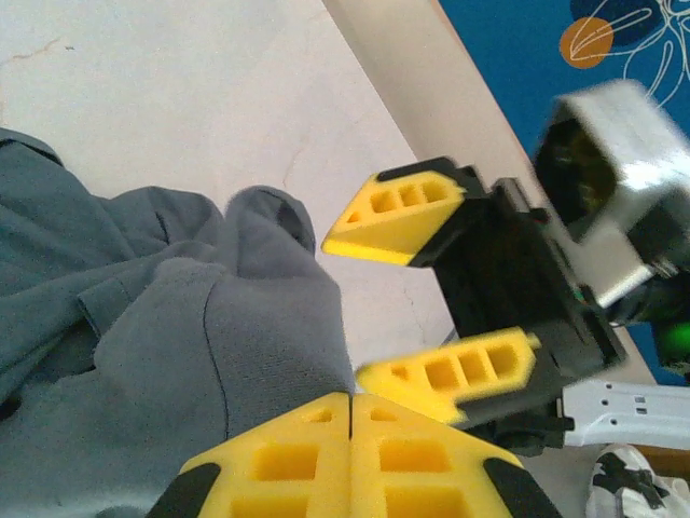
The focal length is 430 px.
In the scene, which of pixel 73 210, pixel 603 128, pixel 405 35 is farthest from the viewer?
pixel 405 35

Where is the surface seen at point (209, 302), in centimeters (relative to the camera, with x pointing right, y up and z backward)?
(-4.5, -1.5, -14.2)

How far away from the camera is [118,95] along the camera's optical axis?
0.39 metres

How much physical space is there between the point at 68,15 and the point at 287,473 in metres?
0.48

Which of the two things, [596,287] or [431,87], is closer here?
[596,287]

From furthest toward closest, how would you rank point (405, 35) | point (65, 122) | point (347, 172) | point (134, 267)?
point (405, 35) > point (347, 172) > point (65, 122) > point (134, 267)

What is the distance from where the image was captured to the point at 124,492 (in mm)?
177

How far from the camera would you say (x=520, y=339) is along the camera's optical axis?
155mm

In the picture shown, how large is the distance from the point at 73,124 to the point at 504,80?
0.55 meters

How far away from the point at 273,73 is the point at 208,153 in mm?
166

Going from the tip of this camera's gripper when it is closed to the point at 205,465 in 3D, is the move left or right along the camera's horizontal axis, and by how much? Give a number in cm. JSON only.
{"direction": "left", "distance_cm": 2.3}

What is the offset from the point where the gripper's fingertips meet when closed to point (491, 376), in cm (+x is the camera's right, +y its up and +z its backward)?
(5.0, -0.7, -5.7)

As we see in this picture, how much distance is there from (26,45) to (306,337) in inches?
15.69

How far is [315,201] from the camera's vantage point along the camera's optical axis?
1.665ft

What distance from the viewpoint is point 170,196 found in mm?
367

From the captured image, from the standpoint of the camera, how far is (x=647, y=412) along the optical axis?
1.287 feet

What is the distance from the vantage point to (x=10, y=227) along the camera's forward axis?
28.4 cm

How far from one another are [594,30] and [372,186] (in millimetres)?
524

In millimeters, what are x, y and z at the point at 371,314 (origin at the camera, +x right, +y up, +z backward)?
(31, -67, -506)

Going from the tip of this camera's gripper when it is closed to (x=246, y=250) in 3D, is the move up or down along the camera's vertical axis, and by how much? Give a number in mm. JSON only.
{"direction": "up", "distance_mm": 38}

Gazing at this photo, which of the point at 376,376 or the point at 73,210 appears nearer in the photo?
the point at 376,376

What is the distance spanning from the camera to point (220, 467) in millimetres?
62

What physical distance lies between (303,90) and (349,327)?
31.7cm

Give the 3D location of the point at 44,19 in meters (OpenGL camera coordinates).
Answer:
(-0.266, 0.211, -0.372)

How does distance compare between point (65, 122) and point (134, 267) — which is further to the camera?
point (65, 122)

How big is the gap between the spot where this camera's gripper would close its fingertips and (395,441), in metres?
0.02

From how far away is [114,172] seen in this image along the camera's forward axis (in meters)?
0.37
